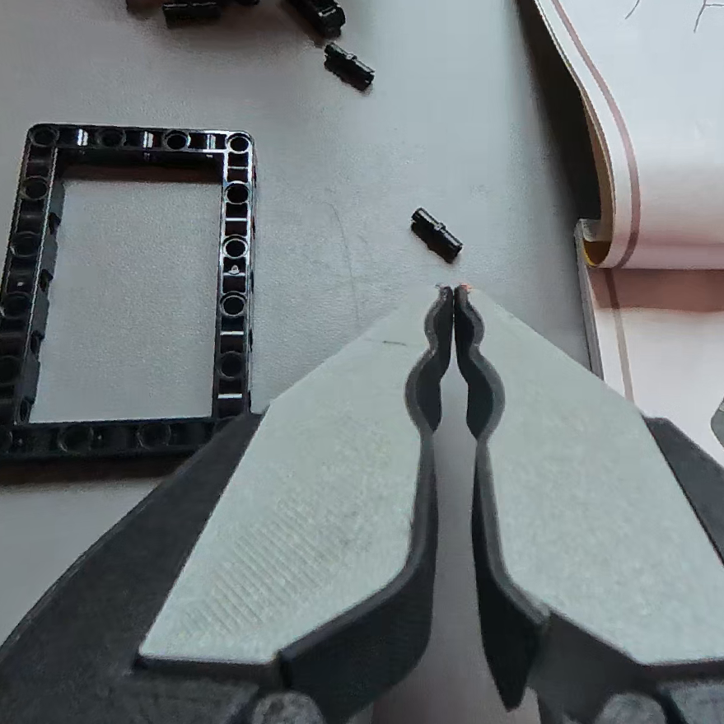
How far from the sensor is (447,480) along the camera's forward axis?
6.34 inches

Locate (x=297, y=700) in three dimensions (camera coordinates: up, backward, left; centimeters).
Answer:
(-3.1, -6.2, 0.5)

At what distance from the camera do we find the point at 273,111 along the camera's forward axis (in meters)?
0.20

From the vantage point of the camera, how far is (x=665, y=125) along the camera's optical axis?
0.16 m

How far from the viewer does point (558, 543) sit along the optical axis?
7.4 centimetres

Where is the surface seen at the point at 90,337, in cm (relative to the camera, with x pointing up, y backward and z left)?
(0.6, -17.3, 6.4)

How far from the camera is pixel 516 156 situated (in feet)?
0.65

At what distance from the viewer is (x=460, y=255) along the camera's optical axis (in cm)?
18.4

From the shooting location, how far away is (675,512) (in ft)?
0.25

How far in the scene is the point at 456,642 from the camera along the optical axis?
148mm

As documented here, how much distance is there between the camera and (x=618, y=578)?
69mm
